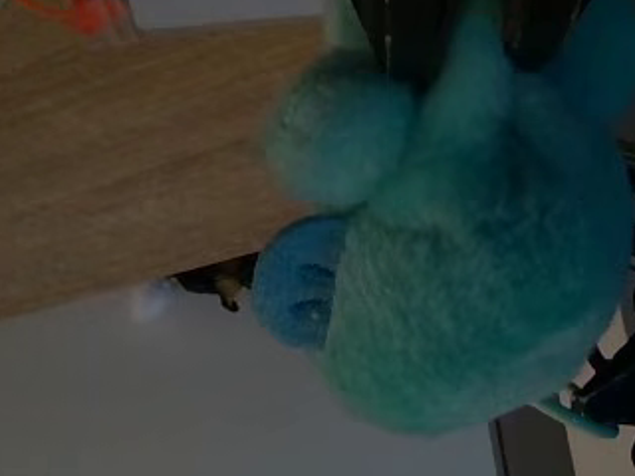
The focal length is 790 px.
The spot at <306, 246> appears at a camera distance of 11.4 centimeters.
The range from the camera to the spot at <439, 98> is 8.8 centimeters.
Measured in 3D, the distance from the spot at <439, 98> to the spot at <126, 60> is 31.7 centimeters.
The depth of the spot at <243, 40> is 37.2 centimeters.
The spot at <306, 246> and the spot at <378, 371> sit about 2.3 centimeters from each other.
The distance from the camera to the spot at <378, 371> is 9.9 centimeters.
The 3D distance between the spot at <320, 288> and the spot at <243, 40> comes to 27.6 centimeters.
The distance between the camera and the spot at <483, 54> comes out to 8.5 centimeters.
